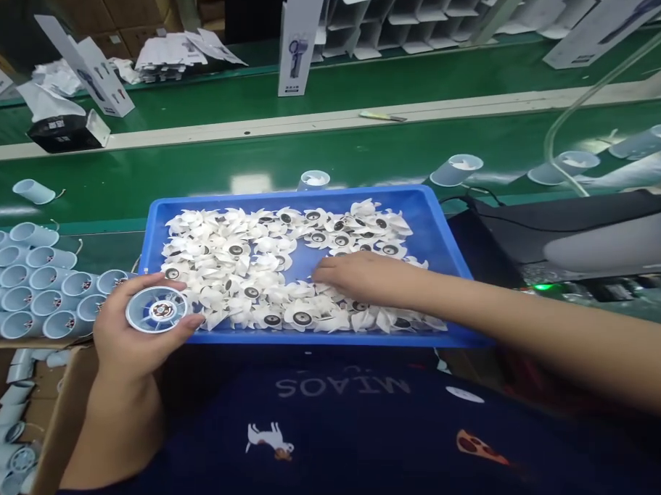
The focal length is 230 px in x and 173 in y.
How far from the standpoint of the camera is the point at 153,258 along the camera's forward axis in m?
0.282

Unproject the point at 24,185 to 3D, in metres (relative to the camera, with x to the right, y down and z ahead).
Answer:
(-0.630, -0.186, 0.290)

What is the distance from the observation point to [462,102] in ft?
2.367

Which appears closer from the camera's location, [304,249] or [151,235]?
[151,235]

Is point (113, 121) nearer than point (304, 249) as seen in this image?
No

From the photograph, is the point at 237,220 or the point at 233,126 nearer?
the point at 237,220

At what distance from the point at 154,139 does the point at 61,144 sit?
23.5 centimetres

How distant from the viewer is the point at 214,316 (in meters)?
0.294

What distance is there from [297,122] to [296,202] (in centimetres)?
37.2

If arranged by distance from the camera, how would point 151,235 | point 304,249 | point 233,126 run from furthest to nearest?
point 233,126 → point 304,249 → point 151,235

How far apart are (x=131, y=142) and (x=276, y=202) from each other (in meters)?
0.502

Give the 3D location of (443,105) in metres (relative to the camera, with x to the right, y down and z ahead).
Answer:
(0.244, -0.448, 0.707)

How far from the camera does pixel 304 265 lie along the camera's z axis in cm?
41.9

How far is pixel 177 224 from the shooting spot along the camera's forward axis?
0.329 m

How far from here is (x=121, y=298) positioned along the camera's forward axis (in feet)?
0.463

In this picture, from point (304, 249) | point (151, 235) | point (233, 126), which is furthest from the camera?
point (233, 126)

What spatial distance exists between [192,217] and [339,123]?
0.505 m

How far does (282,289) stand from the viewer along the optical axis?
1.084 ft

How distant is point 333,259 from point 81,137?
708 mm

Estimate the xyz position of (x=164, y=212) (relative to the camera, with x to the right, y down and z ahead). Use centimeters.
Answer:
(-27.6, -8.4, 32.8)

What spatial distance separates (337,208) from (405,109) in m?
0.431

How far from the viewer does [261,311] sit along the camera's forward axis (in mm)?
326

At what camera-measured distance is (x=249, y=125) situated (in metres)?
0.566
